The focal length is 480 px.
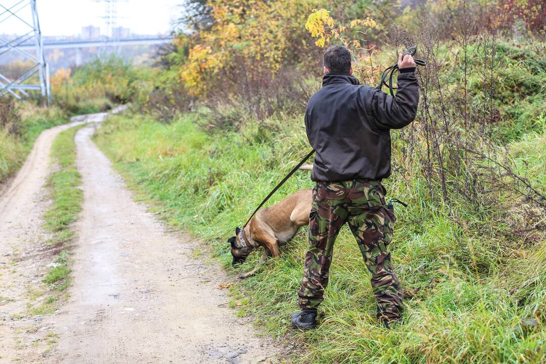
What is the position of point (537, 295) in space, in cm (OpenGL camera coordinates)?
(178, -77, -325)

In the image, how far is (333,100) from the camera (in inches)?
145

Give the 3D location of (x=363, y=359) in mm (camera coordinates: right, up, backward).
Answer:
(648, -1266, -3439)

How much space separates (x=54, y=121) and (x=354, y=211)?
92.6 feet

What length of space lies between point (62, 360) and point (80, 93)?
36.4 m

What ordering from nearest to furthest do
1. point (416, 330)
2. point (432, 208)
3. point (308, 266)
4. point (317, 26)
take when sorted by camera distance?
1. point (416, 330)
2. point (308, 266)
3. point (432, 208)
4. point (317, 26)

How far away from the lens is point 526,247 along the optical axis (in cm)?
400

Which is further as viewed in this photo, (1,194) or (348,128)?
(1,194)

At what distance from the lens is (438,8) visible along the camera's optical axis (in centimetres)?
1265

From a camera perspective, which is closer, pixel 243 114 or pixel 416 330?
pixel 416 330

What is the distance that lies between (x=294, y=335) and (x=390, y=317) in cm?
92

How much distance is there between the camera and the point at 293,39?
1430 cm

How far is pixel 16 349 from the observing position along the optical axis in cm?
425

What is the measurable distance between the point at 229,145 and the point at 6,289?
5.58 meters

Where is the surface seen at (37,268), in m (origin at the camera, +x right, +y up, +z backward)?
(-3.27, -1.20, -6.68)

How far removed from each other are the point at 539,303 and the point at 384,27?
11.6 m

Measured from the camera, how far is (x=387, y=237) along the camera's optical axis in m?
3.71

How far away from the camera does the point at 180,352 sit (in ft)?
13.5

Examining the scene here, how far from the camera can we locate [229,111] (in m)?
11.9

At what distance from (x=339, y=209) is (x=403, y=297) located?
0.83m

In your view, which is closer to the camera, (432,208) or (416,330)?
(416,330)

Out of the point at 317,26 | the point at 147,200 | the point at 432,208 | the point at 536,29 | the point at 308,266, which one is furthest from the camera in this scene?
the point at 147,200

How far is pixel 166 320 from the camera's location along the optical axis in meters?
4.78
